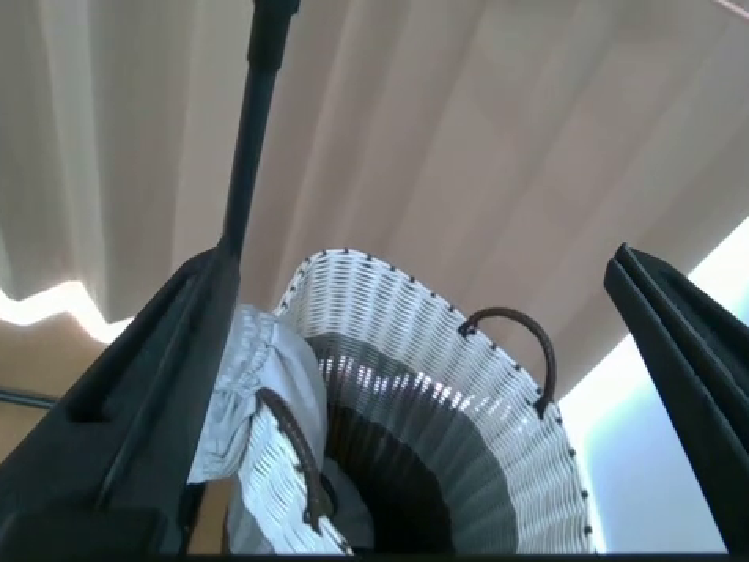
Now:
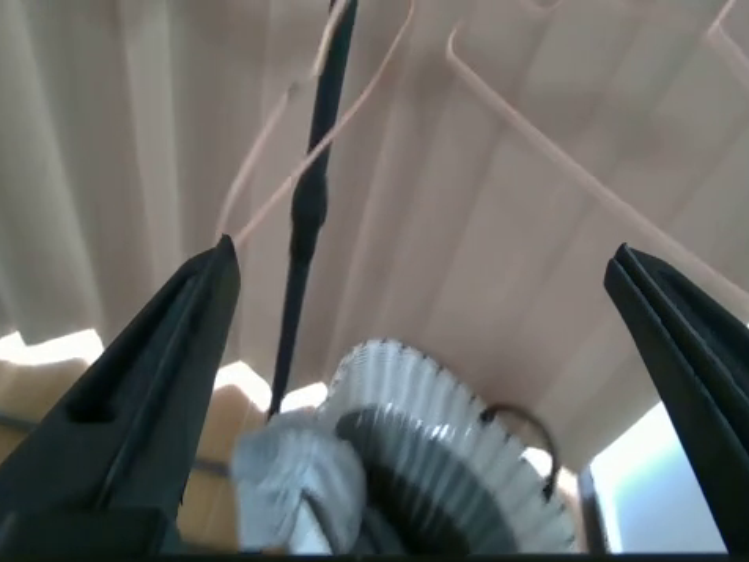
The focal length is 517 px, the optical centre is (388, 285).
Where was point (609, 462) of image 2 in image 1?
[577, 398]
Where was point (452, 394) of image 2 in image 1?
[430, 300]
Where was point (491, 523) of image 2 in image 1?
[473, 449]
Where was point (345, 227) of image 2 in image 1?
[300, 115]
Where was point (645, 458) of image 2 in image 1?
[618, 389]
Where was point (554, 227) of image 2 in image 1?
[536, 122]
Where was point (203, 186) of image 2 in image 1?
[124, 51]
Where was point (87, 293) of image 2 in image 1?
out of view
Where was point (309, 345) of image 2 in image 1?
[253, 275]
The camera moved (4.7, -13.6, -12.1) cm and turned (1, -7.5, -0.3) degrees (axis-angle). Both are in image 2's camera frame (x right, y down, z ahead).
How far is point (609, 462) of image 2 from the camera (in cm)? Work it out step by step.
Same point in image 1: (577, 398)
Lens distortion: small
Without the rotation = (577, 398) rotated by (-1, 7.5, 0.3) degrees = (658, 416)
Shift in x = 658 - 609 = 49 px
Pixels from centre = 658 - 388 = 270 px
Depth = (focal length * move right - pixels from centre * move ahead) / shift = (517 * 4.7 - 270 * (-12.1)) / 49 = (2429.9 - (-3267)) / 49 = 5696.9 / 49 = 116.3 cm
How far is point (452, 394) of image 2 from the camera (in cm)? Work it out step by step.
Same point in image 1: (430, 300)
Lens distortion: small
Without the rotation = (430, 300) rotated by (-1, 7.5, 0.3) degrees = (499, 310)
Shift in y = 310 - 394 = -84 px
Pixels from centre = 310 - 285 = 25 px
Depth = (focal length * move down - pixels from centre * move ahead) / shift = (517 * (-13.6) - 25 * (-12.1)) / (-84) = (-7031.2 - (-302.5)) / (-84) = -6728.7 / (-84) = 80.1 cm
